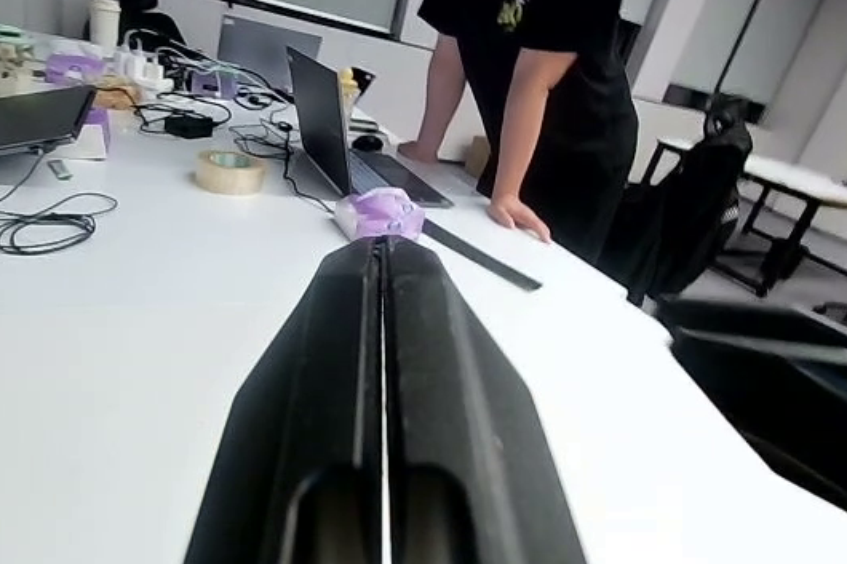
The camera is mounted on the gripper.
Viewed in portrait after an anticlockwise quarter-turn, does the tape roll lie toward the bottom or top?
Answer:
bottom
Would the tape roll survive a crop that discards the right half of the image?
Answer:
yes
